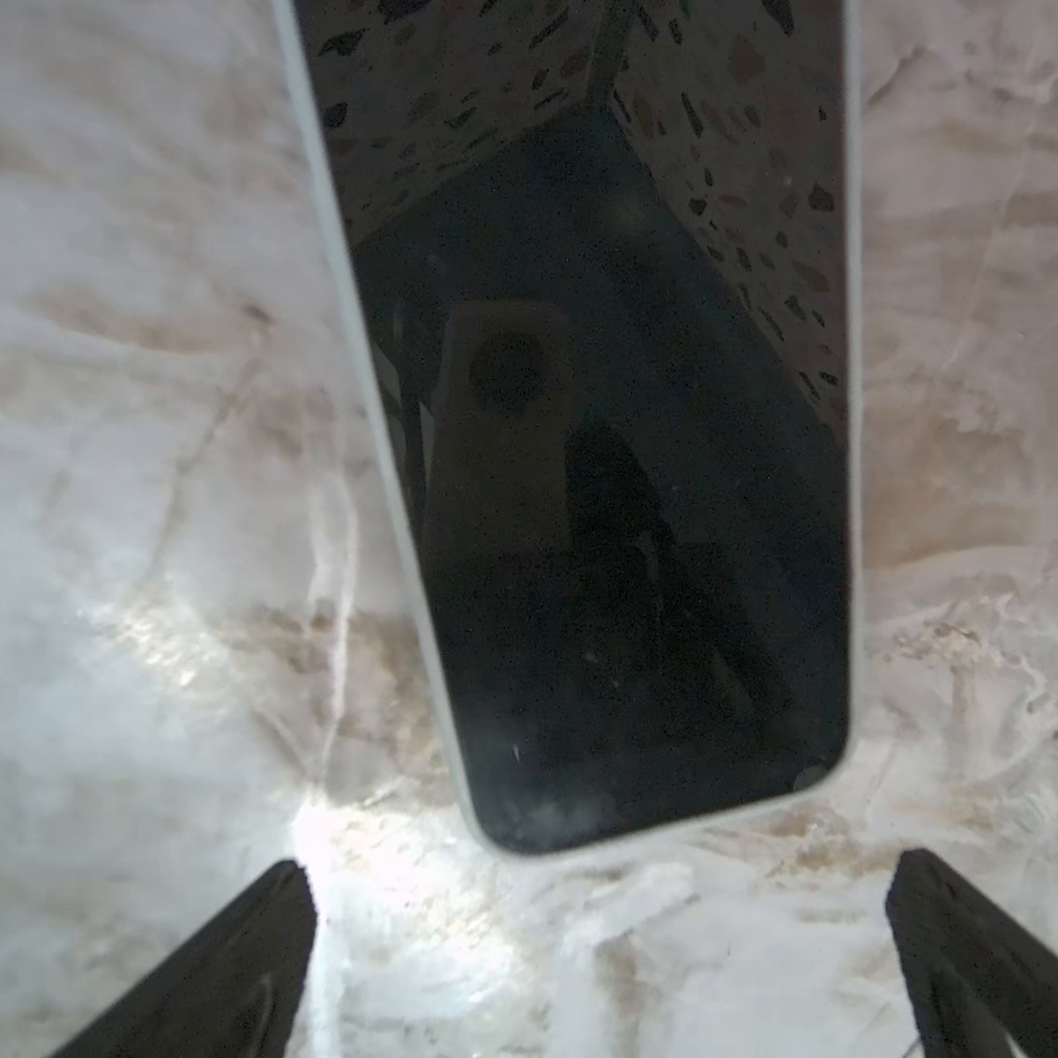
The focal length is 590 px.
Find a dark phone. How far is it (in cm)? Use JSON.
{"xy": [589, 160], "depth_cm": 8.2}
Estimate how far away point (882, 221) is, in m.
0.099
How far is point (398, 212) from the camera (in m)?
0.079
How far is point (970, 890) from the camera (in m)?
0.082
